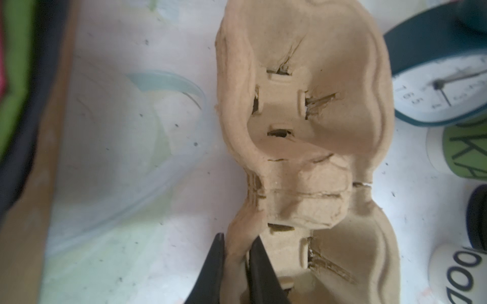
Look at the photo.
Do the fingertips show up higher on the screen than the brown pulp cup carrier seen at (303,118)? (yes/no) No.
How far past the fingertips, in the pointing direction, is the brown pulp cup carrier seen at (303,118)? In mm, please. Roughly 63 mm.
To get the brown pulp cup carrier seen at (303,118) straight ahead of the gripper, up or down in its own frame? Up.
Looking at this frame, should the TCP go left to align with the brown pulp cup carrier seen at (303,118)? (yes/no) No.
